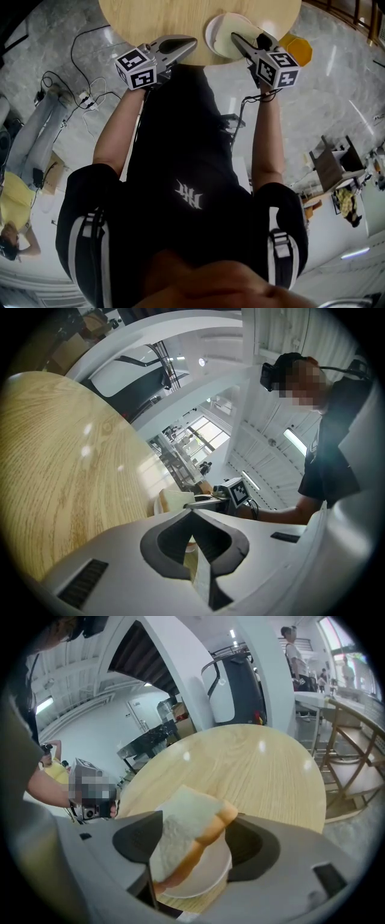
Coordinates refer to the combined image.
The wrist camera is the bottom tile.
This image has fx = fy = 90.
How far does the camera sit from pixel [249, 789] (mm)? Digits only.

129

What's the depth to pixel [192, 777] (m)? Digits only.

0.213

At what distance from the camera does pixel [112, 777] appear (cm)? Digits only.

225.9

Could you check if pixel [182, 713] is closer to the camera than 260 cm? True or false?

True.

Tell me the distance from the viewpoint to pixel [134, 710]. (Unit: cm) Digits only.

265.4

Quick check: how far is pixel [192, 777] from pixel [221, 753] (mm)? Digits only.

102

